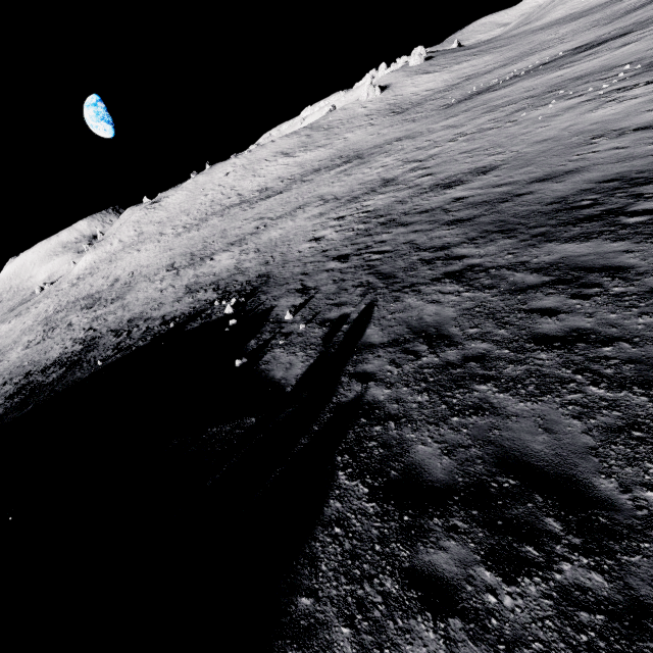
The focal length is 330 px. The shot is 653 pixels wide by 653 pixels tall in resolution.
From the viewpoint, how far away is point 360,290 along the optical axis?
11273 mm

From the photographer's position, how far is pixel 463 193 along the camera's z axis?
16.0m

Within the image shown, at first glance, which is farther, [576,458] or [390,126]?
[390,126]

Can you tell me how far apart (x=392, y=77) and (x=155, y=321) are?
77.4 m

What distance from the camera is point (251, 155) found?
62562 millimetres

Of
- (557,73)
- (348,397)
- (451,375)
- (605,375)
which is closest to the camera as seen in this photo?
(605,375)

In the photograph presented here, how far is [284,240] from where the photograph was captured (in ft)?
77.2

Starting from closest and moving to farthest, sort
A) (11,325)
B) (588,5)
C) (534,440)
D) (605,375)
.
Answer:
(534,440) → (605,375) → (11,325) → (588,5)

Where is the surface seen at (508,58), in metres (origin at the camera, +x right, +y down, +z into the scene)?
(28.50, -41.91, 51.09)

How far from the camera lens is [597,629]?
2924 millimetres

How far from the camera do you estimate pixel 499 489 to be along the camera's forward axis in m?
4.24

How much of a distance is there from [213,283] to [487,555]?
21.4 meters

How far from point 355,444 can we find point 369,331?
3711 millimetres

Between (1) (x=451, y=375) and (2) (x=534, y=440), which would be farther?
(1) (x=451, y=375)

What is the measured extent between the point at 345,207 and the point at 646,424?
21817mm

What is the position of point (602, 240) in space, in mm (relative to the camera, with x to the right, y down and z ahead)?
(7000, -2187, 8281)

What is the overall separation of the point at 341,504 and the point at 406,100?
6692cm

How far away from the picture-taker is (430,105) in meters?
46.3

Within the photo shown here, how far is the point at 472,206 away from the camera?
1399 cm

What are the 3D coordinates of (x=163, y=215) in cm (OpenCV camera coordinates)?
(-3020, -2055, 6059)

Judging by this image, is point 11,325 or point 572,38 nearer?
point 572,38

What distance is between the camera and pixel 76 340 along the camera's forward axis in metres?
27.0

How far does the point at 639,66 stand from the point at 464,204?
61.5ft
